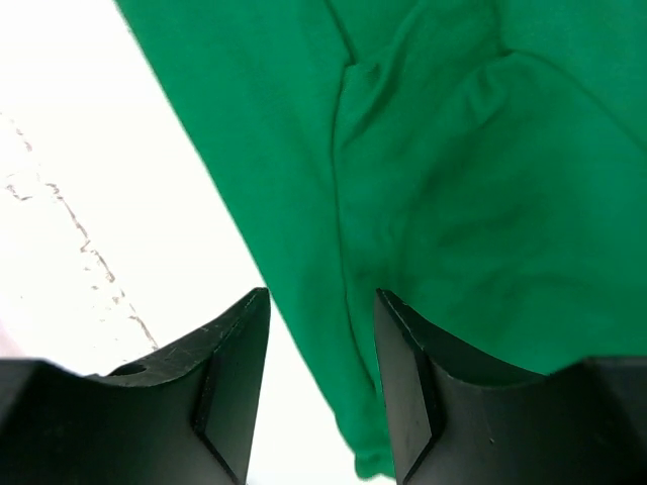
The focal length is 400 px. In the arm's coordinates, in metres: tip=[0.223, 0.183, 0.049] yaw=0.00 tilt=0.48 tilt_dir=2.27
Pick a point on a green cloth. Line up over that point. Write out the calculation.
Green cloth: pixel (443, 154)
Going straight down, the gripper lands at: (351, 242)
Error right in the picture ≈ 0.035 m
Error up in the picture ≈ 0.045 m
Picture right, in the arm's axes = (cos(yaw), sin(yaw)) = (cos(0.00), sin(0.00)) = (1.000, 0.000)
Picture up, in the arm's axes = (-sin(yaw), cos(yaw)) = (0.000, 1.000)
Move = error right · picture right + error up · picture up = 0.035 · (1.000, 0.000) + 0.045 · (0.000, 1.000) = (0.035, 0.045) m
New position = tip + move = (0.223, 0.183) + (0.035, 0.045) = (0.258, 0.228) m
Length of the move = √(0.035² + 0.045²) = 0.057 m
Lined up to begin with (within 0.02 m)? 0.057 ≥ 0.02, so no
